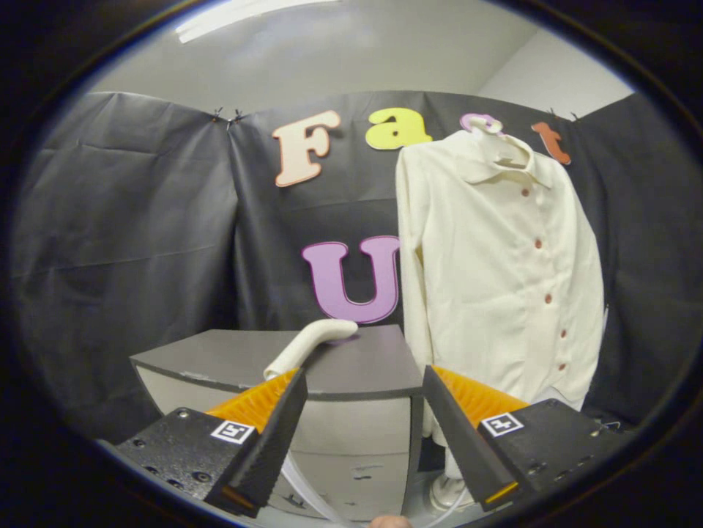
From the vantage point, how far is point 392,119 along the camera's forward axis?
72.6 cm

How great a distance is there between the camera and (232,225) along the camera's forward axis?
720 mm

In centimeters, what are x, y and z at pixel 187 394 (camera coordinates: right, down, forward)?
(-28.9, 25.0, 27.9)

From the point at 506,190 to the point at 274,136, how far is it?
0.826 metres

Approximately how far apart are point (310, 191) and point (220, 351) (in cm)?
60.2

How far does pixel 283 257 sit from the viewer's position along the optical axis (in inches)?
30.15

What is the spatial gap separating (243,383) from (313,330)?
159mm

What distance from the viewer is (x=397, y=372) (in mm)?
283

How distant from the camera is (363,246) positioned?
0.731m

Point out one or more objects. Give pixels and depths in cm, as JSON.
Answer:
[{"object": "grey cabinet", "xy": [214, 359], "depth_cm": 36.1}, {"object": "white curved steamer handle", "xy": [310, 343], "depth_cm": 35.7}, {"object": "cream buttoned shirt", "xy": [500, 271], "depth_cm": 30.0}]

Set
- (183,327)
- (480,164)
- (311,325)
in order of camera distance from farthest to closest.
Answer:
(183,327) → (311,325) → (480,164)

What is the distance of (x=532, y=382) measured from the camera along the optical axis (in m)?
0.258

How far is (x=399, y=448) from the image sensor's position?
0.738 feet

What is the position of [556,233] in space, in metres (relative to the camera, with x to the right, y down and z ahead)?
(0.343, -0.064, 0.292)

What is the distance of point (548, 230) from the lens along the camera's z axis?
295 mm

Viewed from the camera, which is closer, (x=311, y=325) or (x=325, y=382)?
(x=325, y=382)

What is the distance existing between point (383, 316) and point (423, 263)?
1.423ft
